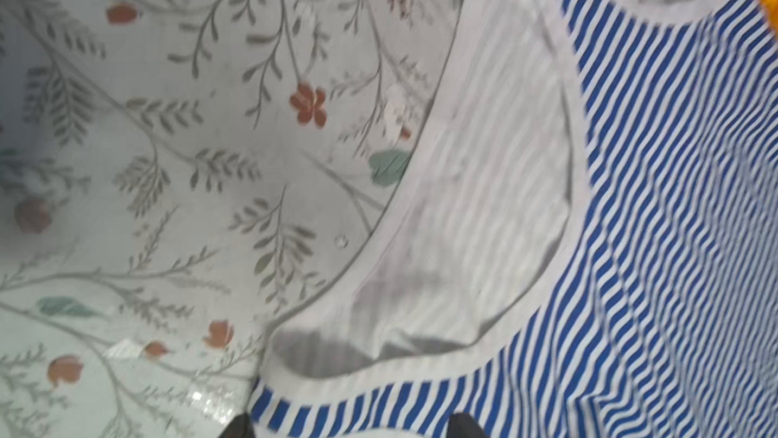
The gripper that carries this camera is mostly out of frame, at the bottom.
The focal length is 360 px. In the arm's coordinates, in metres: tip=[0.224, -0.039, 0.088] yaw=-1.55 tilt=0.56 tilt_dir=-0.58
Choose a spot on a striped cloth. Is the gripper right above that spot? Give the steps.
Striped cloth: at (655, 396)
Spot straight below the gripper: (308, 339)
Gap right in the picture ≈ 0.233 m
Gap up in the picture ≈ -0.059 m
Picture right, in the arm's axes = (cos(yaw), sin(yaw)) = (cos(-1.55), sin(-1.55)) = (0.021, -1.000)
Picture up, in the arm's axes = (-sin(yaw), cos(yaw)) = (1.000, 0.021)
Move = gap right × picture right + gap up × picture up = 0.233 × (0.021, -1.000) + (-0.059) × (1.000, 0.021) = (-0.054, -0.234) m
Target = tip + move = (0.224, -0.039) + (-0.054, -0.234) = (0.170, -0.273) m
Length of the move = √((-0.054)² + (-0.234)²) = 0.240 m
Lined up (within 0.02 m)? 0.240 ≥ 0.02, so no
